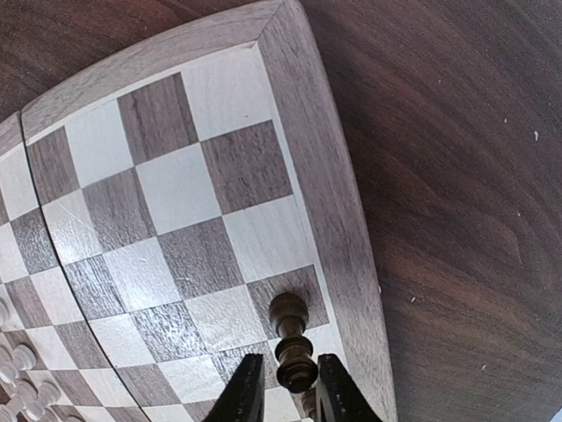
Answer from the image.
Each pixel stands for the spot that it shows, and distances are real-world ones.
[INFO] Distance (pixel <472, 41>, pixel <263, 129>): 5.5 inches
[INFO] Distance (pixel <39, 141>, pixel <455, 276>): 9.3 inches
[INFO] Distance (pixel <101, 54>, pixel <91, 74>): 1.4 inches
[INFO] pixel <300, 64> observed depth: 4.3 inches
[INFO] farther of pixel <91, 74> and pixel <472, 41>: pixel <472, 41>
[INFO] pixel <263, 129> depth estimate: 4.4 inches
